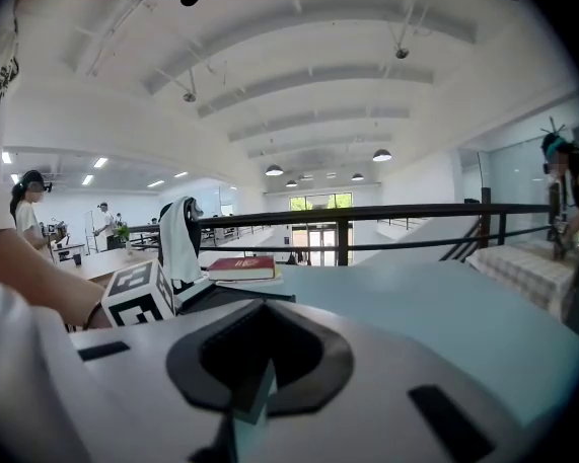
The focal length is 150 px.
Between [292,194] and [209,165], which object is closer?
[209,165]

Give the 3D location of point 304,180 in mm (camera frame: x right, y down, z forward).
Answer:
(730, -2343, 6910)

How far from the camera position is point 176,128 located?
2.58 m

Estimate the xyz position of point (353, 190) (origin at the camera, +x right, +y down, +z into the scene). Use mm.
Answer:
(2954, -1835, 6743)

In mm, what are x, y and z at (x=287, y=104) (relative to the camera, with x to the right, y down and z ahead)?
(32, -3409, 3419)

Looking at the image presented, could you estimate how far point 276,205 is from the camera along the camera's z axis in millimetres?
7625

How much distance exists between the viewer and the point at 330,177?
21.926 ft

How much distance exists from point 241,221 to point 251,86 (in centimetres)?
364.1

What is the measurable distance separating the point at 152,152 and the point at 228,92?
218.3 cm

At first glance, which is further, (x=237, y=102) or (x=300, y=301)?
(x=237, y=102)

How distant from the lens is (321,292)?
52.3 cm

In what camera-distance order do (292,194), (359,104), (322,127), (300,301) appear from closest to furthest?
(300,301) → (359,104) → (322,127) → (292,194)

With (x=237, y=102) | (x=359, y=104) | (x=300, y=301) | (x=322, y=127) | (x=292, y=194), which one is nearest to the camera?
(x=300, y=301)

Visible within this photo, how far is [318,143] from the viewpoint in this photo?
515.4 centimetres

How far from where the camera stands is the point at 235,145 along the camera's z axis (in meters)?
5.09

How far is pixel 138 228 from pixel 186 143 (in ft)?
9.24

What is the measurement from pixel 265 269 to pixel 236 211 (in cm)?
569.7

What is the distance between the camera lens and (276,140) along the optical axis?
198.21 inches

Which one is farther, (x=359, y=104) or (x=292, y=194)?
(x=292, y=194)

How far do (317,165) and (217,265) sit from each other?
6.80m

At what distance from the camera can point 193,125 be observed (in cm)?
304.6

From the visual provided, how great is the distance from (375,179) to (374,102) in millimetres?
3737

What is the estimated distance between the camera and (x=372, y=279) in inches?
22.72
